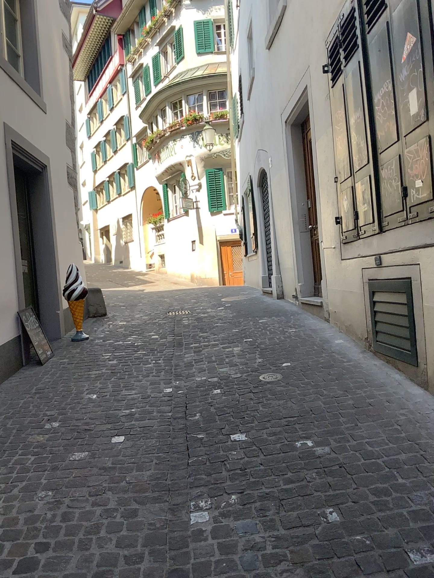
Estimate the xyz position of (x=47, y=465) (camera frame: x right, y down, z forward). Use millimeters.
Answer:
(-975, 1019, 2766)

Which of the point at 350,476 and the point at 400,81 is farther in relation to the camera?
the point at 400,81

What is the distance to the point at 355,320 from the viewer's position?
472 cm

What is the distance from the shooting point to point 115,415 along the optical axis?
135 inches

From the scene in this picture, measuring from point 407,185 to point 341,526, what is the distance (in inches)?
89.5

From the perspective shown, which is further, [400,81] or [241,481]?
[400,81]

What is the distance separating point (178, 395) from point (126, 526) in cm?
162

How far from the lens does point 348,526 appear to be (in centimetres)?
202

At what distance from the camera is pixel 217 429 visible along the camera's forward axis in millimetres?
3094

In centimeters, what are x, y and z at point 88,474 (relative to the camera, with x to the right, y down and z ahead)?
(-71, 102, 264)

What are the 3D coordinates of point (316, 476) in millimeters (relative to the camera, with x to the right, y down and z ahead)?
(492, 944, 2410)

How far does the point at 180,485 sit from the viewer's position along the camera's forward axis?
97.2 inches

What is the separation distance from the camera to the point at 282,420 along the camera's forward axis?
10.2ft

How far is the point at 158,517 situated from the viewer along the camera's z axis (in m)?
2.21

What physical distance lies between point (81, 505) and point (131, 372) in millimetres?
2101

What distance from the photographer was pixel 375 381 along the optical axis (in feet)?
11.8

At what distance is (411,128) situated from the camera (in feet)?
10.4

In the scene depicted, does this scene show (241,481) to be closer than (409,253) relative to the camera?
Yes

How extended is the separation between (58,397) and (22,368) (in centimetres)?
102

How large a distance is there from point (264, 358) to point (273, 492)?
2.21m

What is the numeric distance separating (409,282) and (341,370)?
968 mm
